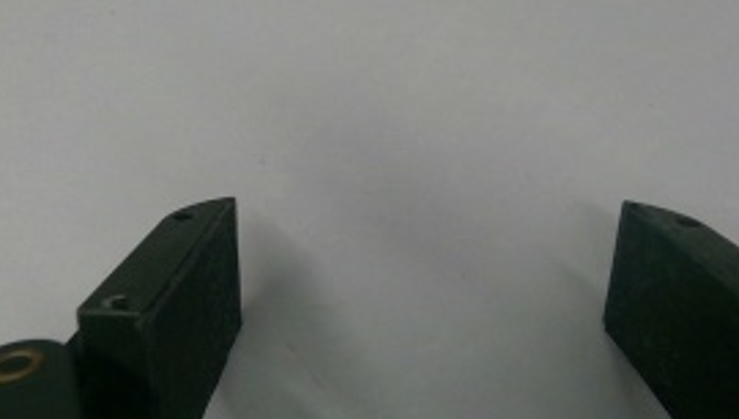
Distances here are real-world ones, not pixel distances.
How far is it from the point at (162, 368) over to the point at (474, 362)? 5.6cm
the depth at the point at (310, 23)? 14.2cm
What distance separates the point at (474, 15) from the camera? 14.3cm
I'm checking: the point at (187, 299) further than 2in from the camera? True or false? True
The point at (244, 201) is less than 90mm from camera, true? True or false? False
